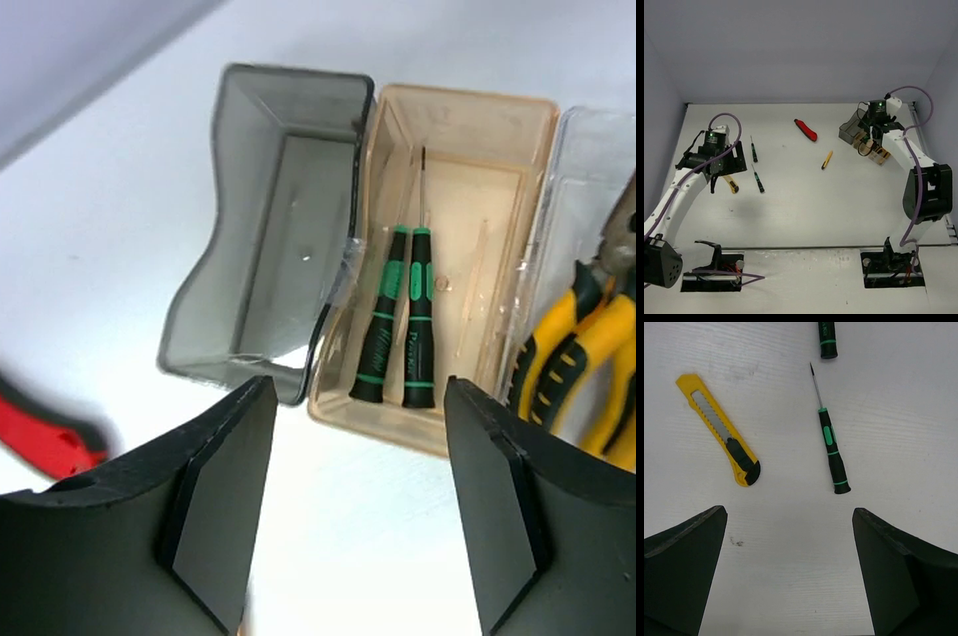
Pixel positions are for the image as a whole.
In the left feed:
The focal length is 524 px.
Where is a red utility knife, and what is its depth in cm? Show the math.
Pixel: (26, 418)
Edges: (6, 445), (32, 398)
Size in pixels = sqrt((32 - 6)^2 + (445 - 398)^2) = 54 px
True size: about 3.4 cm
Distance from the camera = focal length * true size / size in pixels = 524 * 3.4 / 54 = 33.0 cm
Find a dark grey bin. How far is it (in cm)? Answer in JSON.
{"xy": [223, 264], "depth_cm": 29.0}
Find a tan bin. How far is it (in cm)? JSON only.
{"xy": [467, 100], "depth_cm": 23.4}
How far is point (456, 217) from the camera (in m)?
0.29
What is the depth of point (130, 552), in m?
0.06
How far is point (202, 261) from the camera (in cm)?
27.7
